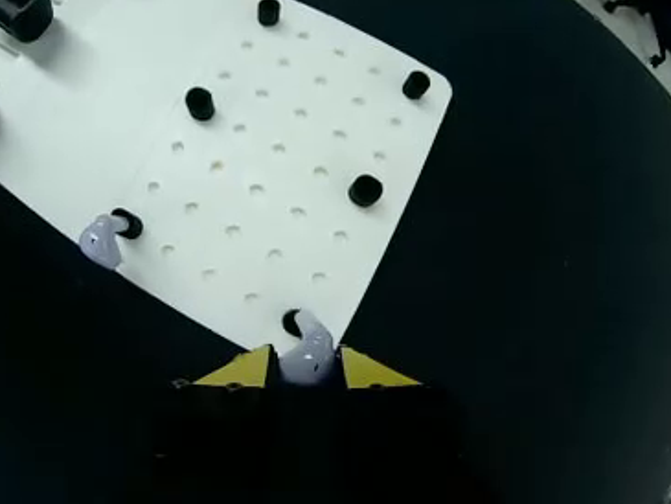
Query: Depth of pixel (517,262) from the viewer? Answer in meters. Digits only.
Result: 0.186
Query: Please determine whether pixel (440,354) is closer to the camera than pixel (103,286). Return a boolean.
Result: False
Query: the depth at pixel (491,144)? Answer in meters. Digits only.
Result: 0.190
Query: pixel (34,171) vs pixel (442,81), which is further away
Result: pixel (442,81)
